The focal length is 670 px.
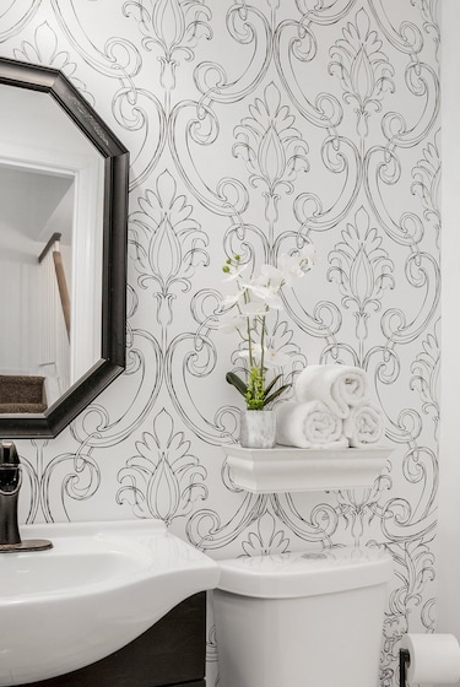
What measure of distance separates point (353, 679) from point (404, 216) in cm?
122

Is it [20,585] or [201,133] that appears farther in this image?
[201,133]

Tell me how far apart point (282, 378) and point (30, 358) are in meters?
0.61

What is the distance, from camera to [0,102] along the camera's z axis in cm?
148

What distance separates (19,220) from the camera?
1474mm

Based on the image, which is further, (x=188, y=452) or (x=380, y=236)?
(x=380, y=236)

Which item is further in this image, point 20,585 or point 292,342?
point 292,342

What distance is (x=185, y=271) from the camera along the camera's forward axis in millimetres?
1619

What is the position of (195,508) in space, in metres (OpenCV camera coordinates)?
(-0.08, 0.39, 1.57)

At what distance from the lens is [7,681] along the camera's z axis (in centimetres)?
95

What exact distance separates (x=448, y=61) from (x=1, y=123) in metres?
1.27

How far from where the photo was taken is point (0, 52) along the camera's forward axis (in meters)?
1.51

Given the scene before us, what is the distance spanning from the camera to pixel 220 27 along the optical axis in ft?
5.66

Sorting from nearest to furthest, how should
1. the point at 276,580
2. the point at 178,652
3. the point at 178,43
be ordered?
the point at 178,652, the point at 276,580, the point at 178,43

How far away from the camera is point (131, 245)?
5.17 feet

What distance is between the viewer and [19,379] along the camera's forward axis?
143cm

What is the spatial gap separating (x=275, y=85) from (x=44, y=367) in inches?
36.3

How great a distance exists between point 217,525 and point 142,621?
583 mm

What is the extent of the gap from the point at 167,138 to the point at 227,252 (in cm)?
29

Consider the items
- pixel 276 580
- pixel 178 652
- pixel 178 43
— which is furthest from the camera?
pixel 178 43

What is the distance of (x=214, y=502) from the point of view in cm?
160

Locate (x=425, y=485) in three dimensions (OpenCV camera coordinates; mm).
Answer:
(558, 406, 1875)

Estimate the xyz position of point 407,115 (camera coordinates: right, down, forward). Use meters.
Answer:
(0.50, -0.63, 1.96)
